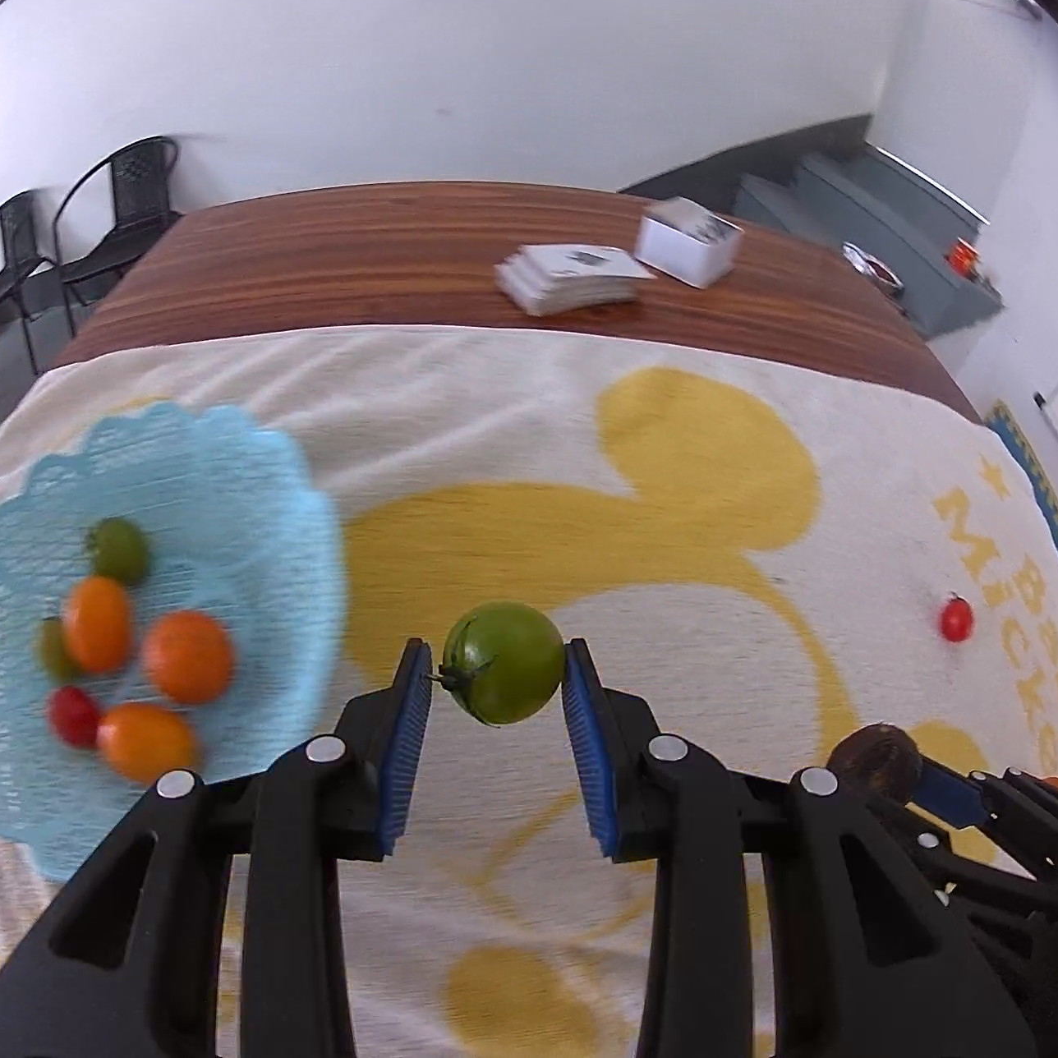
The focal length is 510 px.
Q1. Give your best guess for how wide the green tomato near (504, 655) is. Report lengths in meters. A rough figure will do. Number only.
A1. 0.03

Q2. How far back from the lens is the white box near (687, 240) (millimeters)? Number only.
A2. 380

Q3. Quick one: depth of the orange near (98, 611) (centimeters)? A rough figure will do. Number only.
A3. 17

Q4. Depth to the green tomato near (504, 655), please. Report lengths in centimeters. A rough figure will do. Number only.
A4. 11

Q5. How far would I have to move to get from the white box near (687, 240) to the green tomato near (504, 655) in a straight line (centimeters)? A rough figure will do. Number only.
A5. 43

